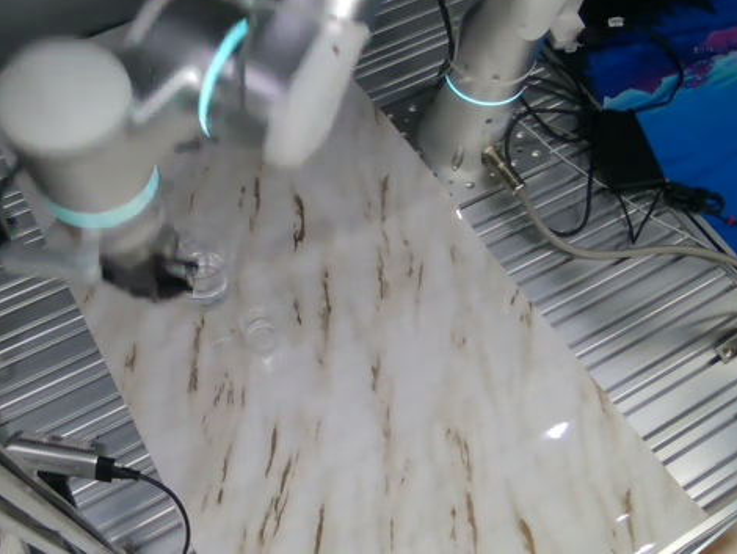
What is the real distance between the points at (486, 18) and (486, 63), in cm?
7.0
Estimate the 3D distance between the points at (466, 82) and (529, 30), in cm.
12.8
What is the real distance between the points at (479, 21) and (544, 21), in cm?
8.5
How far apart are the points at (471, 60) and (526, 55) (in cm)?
7.4
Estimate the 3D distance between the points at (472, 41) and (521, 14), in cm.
9.4
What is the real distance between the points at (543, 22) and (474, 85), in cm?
13.4
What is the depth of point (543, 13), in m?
0.929
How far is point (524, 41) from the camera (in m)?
0.973
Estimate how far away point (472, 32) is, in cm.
99.6
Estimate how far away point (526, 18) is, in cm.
92.4
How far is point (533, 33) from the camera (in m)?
0.967
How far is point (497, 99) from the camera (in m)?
1.076
